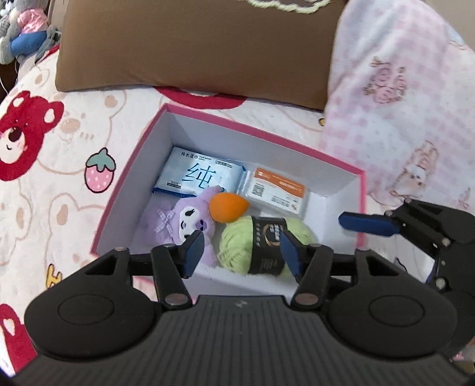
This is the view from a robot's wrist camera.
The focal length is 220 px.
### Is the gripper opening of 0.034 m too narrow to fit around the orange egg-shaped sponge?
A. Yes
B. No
A

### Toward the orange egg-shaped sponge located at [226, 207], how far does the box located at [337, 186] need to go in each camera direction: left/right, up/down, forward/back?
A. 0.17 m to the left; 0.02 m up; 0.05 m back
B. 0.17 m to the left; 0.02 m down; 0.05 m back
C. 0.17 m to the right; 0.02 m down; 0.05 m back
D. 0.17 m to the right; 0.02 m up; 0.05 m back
B

